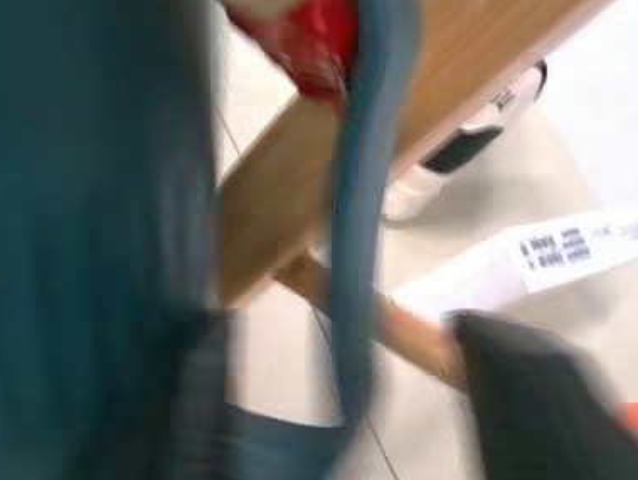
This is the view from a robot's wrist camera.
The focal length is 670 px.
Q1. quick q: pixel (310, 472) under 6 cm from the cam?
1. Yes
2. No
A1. 2

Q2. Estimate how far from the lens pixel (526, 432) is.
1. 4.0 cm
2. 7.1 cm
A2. 2

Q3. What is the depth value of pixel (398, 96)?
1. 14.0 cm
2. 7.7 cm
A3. 2

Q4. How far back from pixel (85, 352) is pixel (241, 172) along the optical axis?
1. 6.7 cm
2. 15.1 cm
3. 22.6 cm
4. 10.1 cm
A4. 1

